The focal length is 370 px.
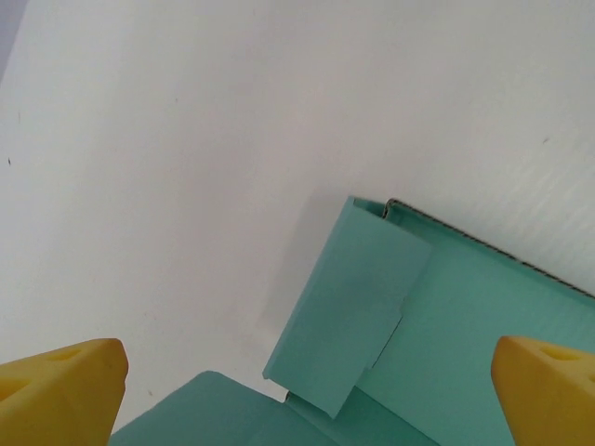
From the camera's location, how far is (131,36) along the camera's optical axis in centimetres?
27.3

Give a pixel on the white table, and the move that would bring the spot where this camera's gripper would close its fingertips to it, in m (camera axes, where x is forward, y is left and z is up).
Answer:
(187, 138), offset (0.159, 0.076, 0.093)

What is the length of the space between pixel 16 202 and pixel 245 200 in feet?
0.817

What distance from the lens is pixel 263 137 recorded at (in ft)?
0.746

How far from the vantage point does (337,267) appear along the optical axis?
0.152 meters

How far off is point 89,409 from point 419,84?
0.193 m

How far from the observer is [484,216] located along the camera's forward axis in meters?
0.177

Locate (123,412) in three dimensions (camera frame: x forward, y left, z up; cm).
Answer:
(28.1, 13.3, -14.7)

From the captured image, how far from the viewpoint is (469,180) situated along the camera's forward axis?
18.0 centimetres

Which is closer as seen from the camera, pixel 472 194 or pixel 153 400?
pixel 472 194

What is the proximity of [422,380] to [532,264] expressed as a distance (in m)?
0.079

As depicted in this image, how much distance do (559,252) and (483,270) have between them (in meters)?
0.032

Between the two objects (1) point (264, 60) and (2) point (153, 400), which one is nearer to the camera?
(1) point (264, 60)

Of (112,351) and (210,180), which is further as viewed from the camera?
(210,180)

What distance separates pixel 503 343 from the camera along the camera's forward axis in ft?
0.288

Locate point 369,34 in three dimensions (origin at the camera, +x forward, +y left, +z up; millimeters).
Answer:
(200, -41, 104)

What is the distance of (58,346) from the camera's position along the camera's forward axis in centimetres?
31.3

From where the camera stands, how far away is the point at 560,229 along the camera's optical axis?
0.165 m
